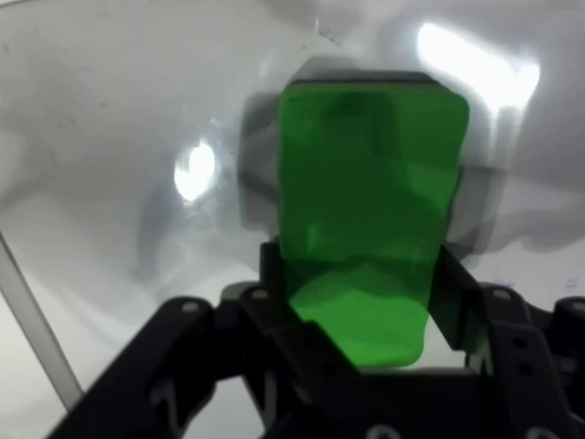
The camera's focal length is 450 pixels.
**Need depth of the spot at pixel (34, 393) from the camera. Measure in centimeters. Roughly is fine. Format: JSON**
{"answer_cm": 23}

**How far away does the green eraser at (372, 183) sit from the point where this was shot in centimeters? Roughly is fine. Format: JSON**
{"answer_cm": 14}

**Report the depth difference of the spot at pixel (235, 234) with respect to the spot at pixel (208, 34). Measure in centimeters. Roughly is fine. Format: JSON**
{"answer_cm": 3}

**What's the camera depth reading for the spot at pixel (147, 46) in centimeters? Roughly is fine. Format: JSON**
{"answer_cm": 15}

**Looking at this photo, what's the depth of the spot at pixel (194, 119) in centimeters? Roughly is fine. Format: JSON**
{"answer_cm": 16}

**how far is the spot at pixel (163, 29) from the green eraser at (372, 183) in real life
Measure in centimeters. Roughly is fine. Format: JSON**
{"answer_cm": 9}

